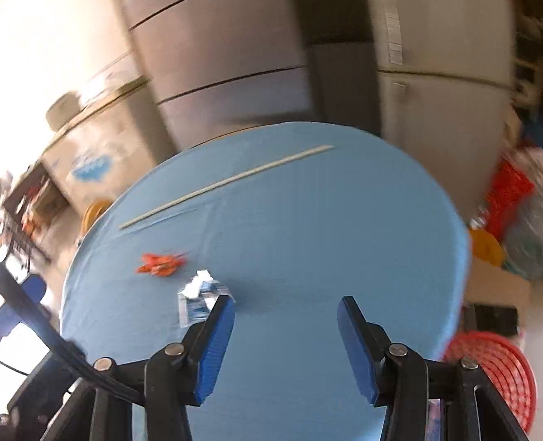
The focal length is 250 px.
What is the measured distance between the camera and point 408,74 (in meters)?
0.608

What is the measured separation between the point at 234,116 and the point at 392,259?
0.740m

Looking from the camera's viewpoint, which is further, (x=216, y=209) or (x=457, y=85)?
(x=457, y=85)

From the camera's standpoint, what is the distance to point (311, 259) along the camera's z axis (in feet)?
1.208

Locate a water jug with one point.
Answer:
(539, 211)

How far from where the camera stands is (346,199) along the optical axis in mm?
441

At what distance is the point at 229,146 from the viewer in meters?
0.721

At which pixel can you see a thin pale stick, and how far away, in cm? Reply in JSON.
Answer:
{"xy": [224, 182], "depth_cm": 57.8}

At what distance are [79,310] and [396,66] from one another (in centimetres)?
105.7

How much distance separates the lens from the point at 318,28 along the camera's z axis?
107.7cm

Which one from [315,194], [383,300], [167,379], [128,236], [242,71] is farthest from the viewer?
[242,71]

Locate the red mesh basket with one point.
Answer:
[497,372]

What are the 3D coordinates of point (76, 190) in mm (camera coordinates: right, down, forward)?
(-1397, -234, 1410)

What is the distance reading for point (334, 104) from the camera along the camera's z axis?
1.330m

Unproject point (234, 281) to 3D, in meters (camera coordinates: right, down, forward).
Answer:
(-0.056, 0.092, 0.373)

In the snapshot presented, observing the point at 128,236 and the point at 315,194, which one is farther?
the point at 128,236

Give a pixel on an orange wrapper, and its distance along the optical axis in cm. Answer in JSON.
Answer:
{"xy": [162, 264], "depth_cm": 41.1}

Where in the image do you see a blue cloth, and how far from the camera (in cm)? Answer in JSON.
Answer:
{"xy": [320, 211], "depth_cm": 43.6}

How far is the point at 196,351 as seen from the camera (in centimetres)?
7.8

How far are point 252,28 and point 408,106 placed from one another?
54.8 cm

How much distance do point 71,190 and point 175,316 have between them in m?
1.750

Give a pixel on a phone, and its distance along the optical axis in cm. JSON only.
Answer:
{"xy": [493, 316], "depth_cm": 33.9}

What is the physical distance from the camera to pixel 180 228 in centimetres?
50.0
